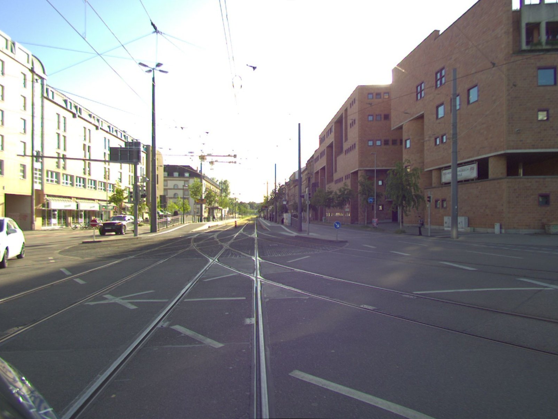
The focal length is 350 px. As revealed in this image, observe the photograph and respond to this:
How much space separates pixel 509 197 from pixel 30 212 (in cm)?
5374

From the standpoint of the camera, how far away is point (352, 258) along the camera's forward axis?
33.2 ft

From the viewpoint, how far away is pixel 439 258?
10.3 m

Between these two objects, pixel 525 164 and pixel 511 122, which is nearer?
pixel 511 122

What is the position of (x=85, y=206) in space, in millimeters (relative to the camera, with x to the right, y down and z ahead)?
(-31856, -529, 58900)

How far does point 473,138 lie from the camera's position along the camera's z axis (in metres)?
31.0

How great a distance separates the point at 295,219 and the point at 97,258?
1046 inches

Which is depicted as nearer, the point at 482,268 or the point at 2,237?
the point at 482,268

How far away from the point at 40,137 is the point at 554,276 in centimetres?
5644

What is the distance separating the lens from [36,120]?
47.1m

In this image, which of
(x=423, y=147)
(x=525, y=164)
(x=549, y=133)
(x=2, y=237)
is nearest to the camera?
(x=2, y=237)

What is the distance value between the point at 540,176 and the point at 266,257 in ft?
87.5

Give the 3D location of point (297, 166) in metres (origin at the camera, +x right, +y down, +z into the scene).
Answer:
(1.76, -3.91, 32.12)

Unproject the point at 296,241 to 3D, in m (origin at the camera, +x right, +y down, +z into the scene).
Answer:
(0.89, 1.57, 17.53)

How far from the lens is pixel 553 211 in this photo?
26.5 m

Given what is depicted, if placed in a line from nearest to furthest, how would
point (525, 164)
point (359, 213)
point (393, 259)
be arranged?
1. point (393, 259)
2. point (525, 164)
3. point (359, 213)

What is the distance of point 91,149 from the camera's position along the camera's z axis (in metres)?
62.0

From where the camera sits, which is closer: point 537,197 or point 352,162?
point 537,197

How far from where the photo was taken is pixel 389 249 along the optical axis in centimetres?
1335

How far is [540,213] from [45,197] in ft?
188

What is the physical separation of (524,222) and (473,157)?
711 centimetres

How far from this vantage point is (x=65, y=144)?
177 ft

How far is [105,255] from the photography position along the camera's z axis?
36.7 feet
